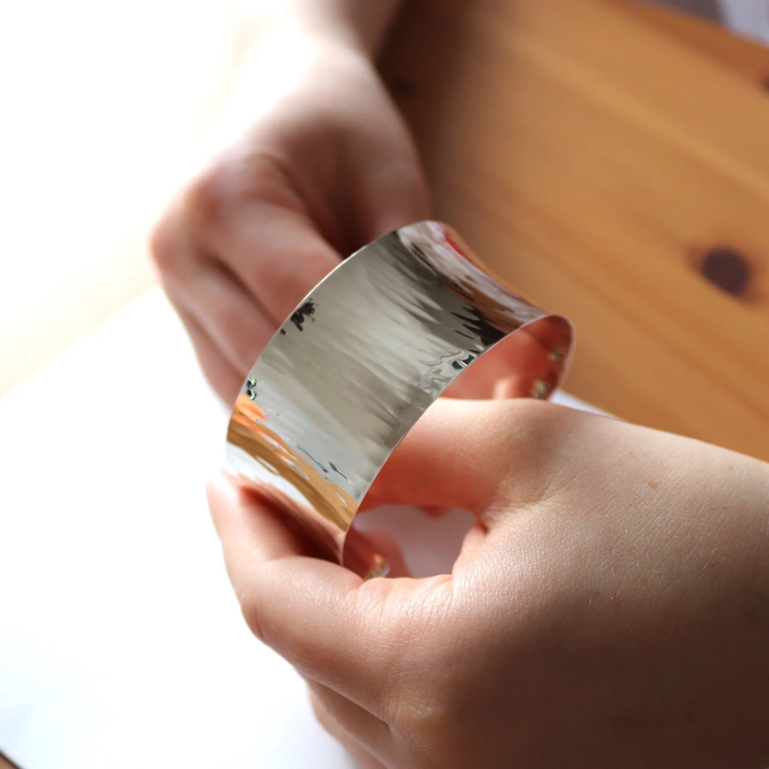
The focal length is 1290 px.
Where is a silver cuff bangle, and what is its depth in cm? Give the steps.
Location: (381, 372)
Edges: (242, 480), (497, 280)
Apparent span = sqrt((497 - 242)^2 + (480 - 280)^2) = 324 px
True span ≈ 5.6 cm
Distance from the camera = focal length * true span / apparent span = 1290 * 5.6 / 324 = 22.3 cm
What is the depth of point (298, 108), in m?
0.292
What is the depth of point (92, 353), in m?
0.319
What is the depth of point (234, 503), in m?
0.242
